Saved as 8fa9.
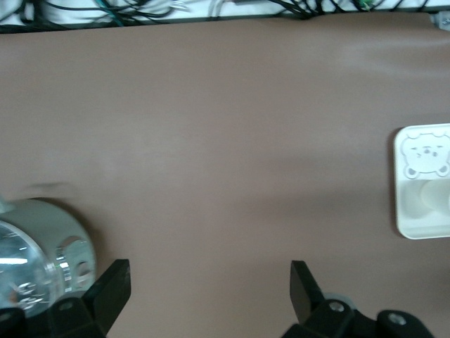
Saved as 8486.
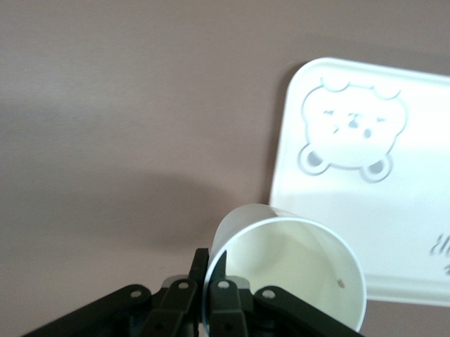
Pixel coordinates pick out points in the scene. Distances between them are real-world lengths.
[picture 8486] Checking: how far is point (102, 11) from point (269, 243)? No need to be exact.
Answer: As the crow flies, point (102, 11) to point (269, 243) is 24 cm.
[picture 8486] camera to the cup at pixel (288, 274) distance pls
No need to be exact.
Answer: The cup at pixel (288, 274) appears at a camera distance of 19 cm.
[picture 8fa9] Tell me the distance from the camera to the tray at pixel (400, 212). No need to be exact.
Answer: The estimated depth of the tray at pixel (400, 212) from the camera is 53 cm.
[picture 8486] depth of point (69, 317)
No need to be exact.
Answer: Point (69, 317) has a depth from the camera of 10 cm.
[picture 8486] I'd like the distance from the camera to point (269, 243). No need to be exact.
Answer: The distance from the camera to point (269, 243) is 20 cm.
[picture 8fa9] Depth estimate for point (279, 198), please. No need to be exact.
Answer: Looking through the camera, point (279, 198) is about 54 cm away.
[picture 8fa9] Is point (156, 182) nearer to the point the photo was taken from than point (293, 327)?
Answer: No.
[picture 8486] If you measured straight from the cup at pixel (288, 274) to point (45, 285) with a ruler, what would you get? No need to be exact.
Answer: Point (45, 285) lies at a distance from the cup at pixel (288, 274) of about 24 cm.
